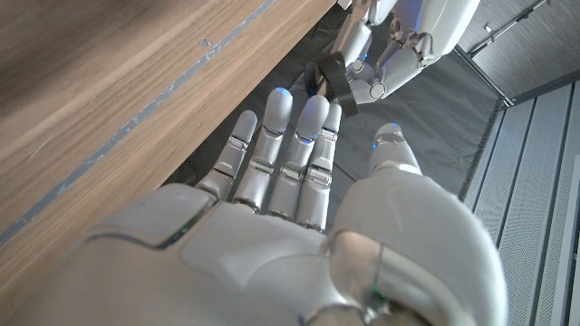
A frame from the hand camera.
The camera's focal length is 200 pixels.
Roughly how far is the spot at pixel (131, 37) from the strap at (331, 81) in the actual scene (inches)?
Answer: 8.1
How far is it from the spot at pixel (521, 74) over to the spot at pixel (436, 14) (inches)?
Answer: 95.8
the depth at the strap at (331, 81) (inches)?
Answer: 6.4
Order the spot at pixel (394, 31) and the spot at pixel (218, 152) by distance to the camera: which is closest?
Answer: spot at pixel (394, 31)
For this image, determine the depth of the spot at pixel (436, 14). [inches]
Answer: 5.8
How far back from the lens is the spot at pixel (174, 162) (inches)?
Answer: 19.0
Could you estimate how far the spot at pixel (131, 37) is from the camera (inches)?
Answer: 8.0
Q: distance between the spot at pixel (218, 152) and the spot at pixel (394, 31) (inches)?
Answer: 20.6
